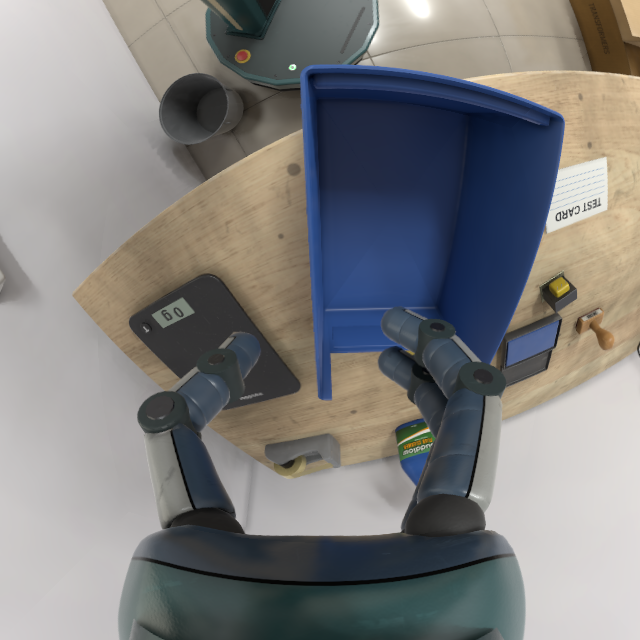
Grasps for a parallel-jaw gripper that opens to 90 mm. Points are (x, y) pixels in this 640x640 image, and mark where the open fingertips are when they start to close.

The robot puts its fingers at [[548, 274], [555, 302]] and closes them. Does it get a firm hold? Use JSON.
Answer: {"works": true}

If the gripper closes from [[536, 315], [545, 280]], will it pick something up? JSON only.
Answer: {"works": false, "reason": "slips"}

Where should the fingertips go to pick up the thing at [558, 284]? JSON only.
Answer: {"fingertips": [[537, 305], [571, 270]]}

